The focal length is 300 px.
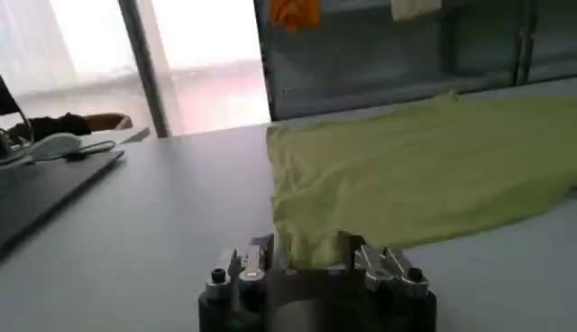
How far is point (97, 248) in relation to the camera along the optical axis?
27.1 cm

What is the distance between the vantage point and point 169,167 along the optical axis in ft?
1.548

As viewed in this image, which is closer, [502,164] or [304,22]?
[502,164]

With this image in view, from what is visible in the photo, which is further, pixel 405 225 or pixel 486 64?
pixel 486 64

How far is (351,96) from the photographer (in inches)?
48.91

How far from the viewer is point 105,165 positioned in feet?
1.588

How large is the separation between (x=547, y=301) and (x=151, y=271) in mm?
257

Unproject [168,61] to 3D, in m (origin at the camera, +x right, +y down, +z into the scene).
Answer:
(-0.693, -0.616, 1.689)

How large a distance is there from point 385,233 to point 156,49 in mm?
1810

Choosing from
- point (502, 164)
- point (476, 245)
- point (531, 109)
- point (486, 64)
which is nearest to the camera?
point (476, 245)

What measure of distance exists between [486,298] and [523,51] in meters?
1.304

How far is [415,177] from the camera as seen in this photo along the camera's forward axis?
12.44 inches

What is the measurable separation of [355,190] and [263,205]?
3.76 inches

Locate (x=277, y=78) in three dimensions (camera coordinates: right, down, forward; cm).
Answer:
(-6.3, -46.9, 152.1)

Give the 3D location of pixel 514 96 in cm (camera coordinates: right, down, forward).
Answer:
(45.8, -14.8, 60.1)

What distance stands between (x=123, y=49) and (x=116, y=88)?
0.232 meters

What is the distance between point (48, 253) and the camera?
274mm

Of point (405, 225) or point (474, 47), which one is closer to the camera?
point (405, 225)

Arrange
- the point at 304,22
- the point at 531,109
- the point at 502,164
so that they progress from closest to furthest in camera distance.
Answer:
the point at 502,164 < the point at 531,109 < the point at 304,22

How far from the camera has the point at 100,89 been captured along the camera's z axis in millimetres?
1747

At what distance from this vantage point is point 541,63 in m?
1.416

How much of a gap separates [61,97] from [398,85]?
1.889 m

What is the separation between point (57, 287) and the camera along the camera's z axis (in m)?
0.226
